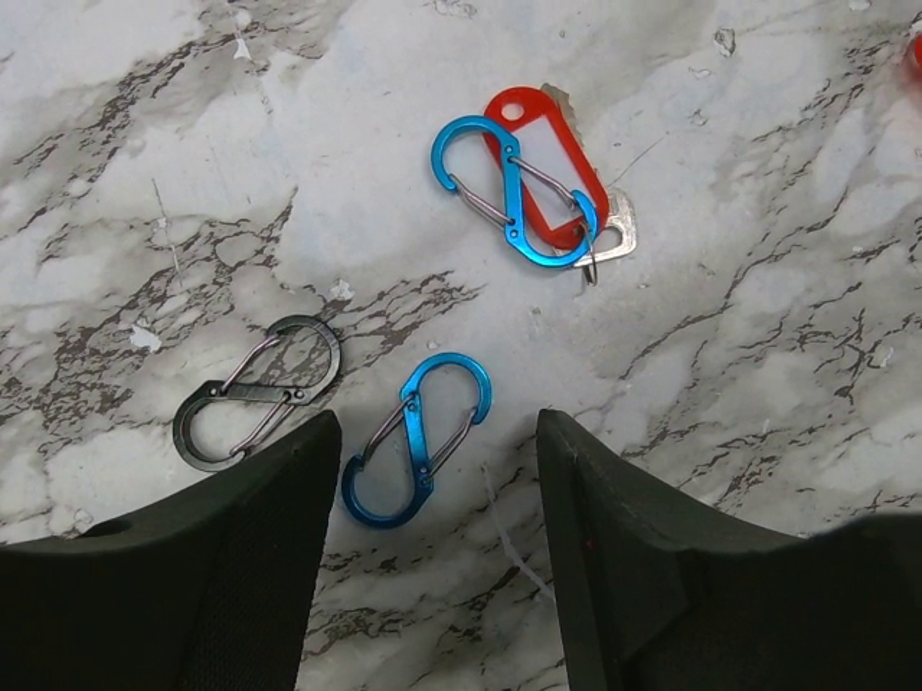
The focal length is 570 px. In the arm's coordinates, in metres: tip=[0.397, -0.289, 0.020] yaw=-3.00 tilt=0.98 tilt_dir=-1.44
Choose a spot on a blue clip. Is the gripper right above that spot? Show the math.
Blue clip: pixel (417, 461)
Spot straight below the gripper: (439, 422)
Error right in the picture ≈ -0.006 m
Error up in the picture ≈ -0.010 m
Picture right, in the arm's axes = (cos(yaw), sin(yaw)) = (cos(-3.00), sin(-3.00)) = (-0.990, -0.141)
Picture up, in the arm's axes = (-sin(yaw), cos(yaw)) = (0.141, -0.990)
Move = error right * picture right + error up * picture up = -0.006 * (-0.990, -0.141) + (-0.010) * (0.141, -0.990) = (0.005, 0.011) m
Goal = tip + move = (0.397, -0.289) + (0.005, 0.011) = (0.402, -0.278) m
Length of the move = sqrt(0.005^2 + 0.011^2) = 0.012 m
Lined up (within 0.02 m)? 0.012 < 0.02, so yes
